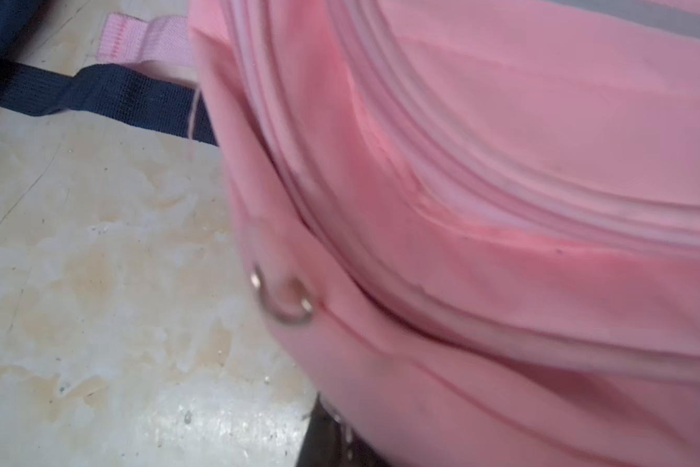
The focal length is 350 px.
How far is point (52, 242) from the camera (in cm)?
18.1
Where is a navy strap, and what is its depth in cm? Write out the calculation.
Pixel: (103, 93)
Edge pixels: (100, 114), (108, 64)
Size in the image = sqrt((108 - 100)**2 + (114 - 64)**2) = 51 px
True size ~ 2.4 cm
Distance = focal length * true size / size in the image = 350 * 2.4 / 51 = 16.5 cm
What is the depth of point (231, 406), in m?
0.165
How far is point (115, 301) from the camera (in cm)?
17.5
